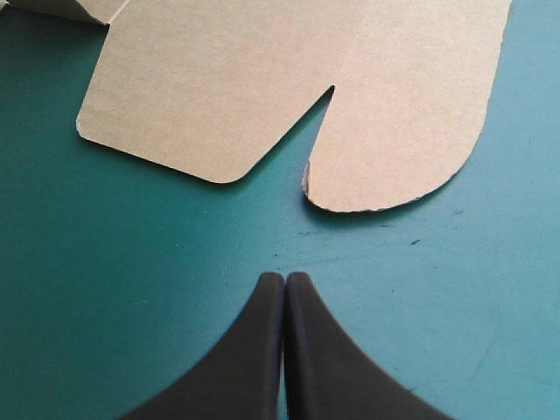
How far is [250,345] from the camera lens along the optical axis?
0.267ft

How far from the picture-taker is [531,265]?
235 mm

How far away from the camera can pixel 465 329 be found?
8.70 inches

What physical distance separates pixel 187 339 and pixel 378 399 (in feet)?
0.582

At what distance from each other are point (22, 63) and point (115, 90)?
0.250ft

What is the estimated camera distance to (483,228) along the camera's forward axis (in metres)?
0.245

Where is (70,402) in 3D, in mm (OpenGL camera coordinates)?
(-102, -104, -213)

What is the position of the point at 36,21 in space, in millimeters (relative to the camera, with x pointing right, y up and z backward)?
(-184, 128, -332)

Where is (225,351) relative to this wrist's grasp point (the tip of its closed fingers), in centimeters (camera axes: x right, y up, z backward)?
(-1.1, 0.3, 4.3)

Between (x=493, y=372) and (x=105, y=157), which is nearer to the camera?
(x=493, y=372)

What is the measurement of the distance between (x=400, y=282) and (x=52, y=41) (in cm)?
29.4

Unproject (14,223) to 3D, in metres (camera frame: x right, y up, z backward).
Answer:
(-0.156, -0.020, -0.257)

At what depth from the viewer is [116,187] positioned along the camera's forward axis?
26.6cm

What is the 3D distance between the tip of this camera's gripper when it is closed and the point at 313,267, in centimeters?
11.8

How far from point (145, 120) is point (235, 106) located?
0.198ft

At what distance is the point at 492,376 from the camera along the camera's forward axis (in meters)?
0.210

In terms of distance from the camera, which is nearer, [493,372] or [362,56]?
[493,372]

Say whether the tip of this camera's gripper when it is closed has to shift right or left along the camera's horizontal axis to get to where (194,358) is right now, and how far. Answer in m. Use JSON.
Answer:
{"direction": "left", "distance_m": 0.044}

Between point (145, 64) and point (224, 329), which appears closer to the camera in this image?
point (224, 329)

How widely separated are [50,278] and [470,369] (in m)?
0.225

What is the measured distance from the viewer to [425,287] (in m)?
0.231

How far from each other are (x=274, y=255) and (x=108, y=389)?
0.106m

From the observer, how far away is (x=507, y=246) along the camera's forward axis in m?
0.240

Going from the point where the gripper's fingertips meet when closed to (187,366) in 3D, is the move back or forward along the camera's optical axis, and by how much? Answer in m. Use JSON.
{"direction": "forward", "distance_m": 0.096}

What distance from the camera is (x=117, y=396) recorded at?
213 mm
